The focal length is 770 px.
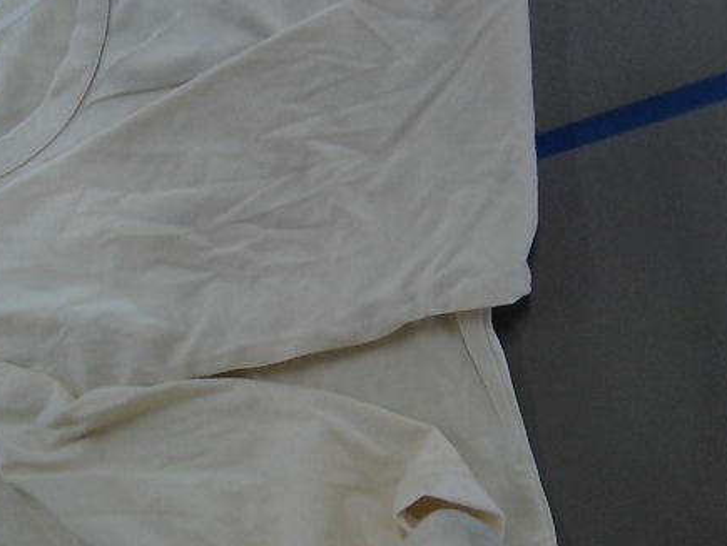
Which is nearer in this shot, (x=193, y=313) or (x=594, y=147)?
(x=594, y=147)

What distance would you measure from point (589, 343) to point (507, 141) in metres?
0.087

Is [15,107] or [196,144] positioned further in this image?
[15,107]

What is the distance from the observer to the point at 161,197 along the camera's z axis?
351 mm

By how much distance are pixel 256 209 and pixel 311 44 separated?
0.248 feet

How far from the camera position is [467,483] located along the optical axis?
0.316m

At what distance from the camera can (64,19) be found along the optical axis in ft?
1.195

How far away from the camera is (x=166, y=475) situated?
0.351 m

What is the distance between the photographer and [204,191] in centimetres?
34.6

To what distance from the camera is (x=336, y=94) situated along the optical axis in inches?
13.00

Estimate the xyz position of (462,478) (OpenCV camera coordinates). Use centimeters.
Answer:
(3.9, 8.3, 31.6)

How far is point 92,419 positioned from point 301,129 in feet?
0.546

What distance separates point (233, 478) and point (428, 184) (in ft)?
0.513

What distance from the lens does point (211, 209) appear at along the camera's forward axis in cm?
34.5

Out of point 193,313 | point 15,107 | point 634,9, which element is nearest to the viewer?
point 634,9

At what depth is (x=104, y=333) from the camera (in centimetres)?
34.7

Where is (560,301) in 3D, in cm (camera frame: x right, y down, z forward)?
(7.9, 1.1, 32.0)

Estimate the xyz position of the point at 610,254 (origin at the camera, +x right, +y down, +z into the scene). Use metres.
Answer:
(0.098, -0.007, 0.315)

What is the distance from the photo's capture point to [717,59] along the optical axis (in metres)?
0.306

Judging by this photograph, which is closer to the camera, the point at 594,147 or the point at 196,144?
the point at 594,147

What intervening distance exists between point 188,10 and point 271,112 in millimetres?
65

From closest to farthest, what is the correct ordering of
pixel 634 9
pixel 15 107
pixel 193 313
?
1. pixel 634 9
2. pixel 193 313
3. pixel 15 107
